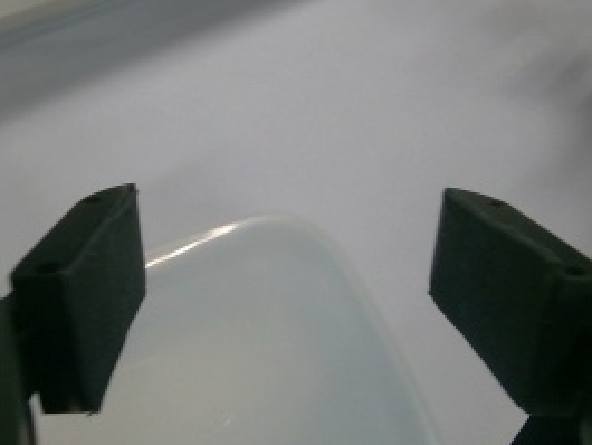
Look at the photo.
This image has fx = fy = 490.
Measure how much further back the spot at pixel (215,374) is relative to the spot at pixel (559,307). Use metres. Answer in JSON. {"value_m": 0.124}
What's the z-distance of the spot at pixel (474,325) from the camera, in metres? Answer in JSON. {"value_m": 0.098}
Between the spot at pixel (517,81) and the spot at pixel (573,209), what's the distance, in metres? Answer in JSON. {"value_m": 0.103}
